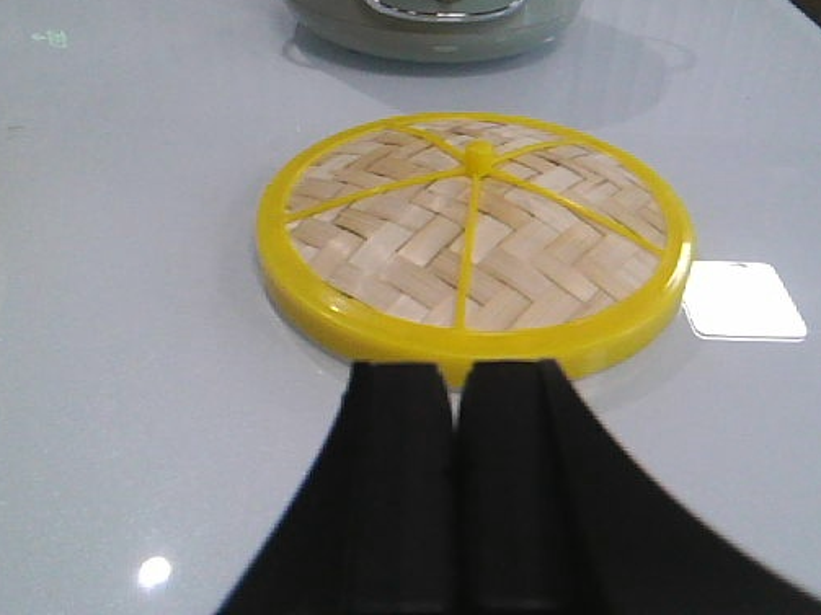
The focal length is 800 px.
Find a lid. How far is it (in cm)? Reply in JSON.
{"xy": [454, 240], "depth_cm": 36.1}
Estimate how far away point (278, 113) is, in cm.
52.9
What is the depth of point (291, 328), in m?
0.35
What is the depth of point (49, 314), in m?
0.35
